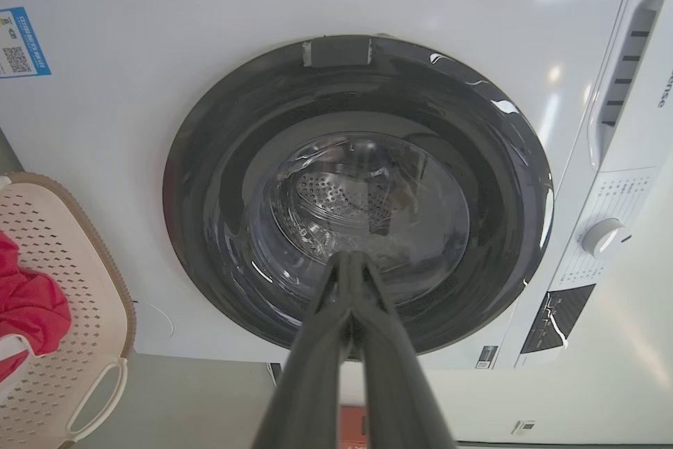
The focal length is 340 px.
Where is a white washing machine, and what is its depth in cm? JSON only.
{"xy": [276, 119], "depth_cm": 37.4}
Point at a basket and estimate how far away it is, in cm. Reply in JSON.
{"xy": [27, 438], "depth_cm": 37.8}
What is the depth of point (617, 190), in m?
0.408
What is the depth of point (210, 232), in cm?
46.6
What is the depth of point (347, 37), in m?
0.317
